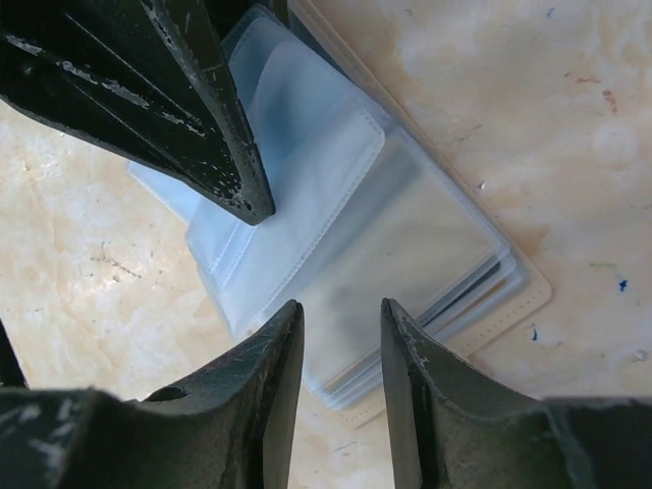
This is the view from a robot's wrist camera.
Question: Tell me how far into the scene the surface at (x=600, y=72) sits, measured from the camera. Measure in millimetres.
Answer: About 138 mm

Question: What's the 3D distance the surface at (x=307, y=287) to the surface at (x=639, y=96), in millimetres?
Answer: About 132 mm

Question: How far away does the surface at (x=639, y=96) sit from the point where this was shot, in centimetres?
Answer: About 13.5 cm

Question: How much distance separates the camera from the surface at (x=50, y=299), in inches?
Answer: About 9.7 in

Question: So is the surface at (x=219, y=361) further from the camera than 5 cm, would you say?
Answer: Yes

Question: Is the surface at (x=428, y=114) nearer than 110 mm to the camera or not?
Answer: No

